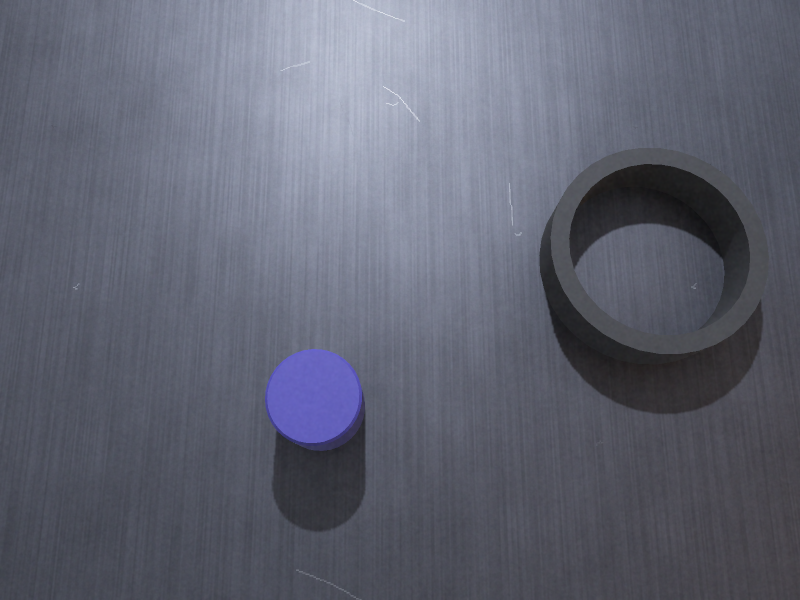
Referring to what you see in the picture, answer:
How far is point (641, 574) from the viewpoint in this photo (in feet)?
0.950

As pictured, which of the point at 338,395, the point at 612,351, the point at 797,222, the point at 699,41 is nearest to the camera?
the point at 338,395

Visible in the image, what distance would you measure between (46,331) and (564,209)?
23.1cm

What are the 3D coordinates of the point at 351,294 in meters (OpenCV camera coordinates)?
(-0.022, -0.002, 0.319)

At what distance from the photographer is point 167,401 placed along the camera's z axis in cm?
30.5

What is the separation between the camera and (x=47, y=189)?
12.99 inches

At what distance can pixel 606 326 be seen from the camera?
0.956 ft

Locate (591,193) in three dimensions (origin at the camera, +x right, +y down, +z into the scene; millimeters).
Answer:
(86, -48, 323)

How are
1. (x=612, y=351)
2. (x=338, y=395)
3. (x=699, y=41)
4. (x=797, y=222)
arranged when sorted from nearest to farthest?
1. (x=338, y=395)
2. (x=612, y=351)
3. (x=797, y=222)
4. (x=699, y=41)

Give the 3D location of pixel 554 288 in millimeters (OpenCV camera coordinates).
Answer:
(66, -5, 306)

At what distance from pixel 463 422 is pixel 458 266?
70 millimetres

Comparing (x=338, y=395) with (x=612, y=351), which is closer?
(x=338, y=395)

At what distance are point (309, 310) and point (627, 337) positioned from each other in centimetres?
13.5

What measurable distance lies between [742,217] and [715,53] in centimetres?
9.9

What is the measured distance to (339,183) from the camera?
1.091ft

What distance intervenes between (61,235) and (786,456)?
0.331 meters

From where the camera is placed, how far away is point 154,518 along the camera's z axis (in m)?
0.293

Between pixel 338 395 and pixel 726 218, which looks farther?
pixel 726 218

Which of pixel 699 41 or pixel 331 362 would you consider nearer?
pixel 331 362

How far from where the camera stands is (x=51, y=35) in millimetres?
351

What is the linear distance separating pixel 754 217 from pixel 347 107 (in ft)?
0.620

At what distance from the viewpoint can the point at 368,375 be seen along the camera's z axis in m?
0.309

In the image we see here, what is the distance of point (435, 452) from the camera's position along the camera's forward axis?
301mm
